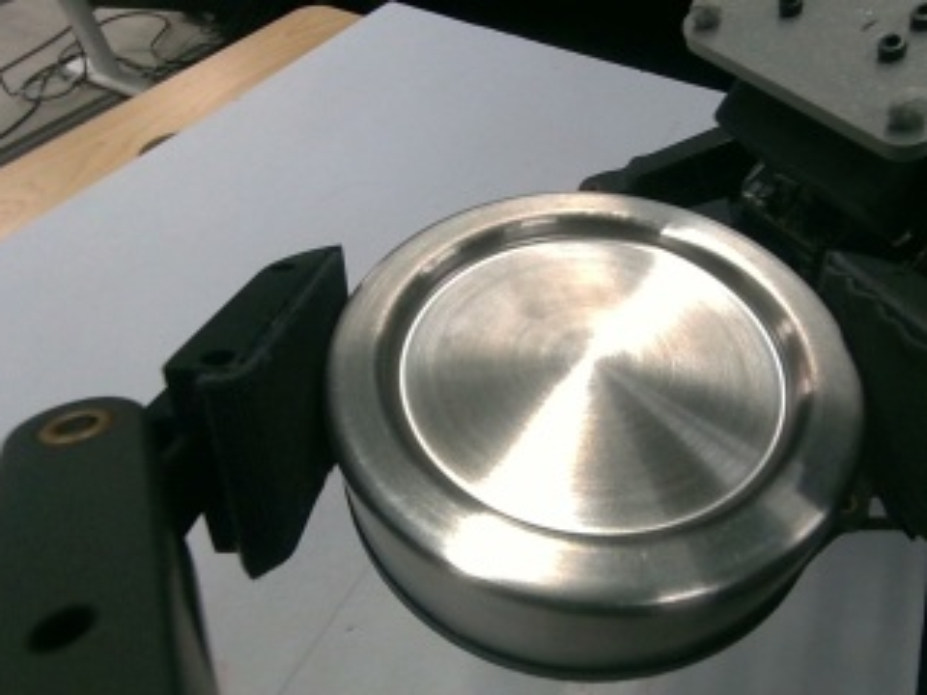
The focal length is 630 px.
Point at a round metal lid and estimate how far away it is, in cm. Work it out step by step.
Pixel: (595, 398)
Endpoints: (352, 490), (839, 340)
Apparent span = √((839 - 352)² + (490 - 340)²) = 510 px
True span ≈ 6.8 cm
Depth = focal length · true span / apparent span = 630 · 6.8 / 510 = 8.4 cm
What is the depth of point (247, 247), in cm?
36.3
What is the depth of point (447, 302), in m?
0.094
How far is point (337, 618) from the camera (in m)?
0.235
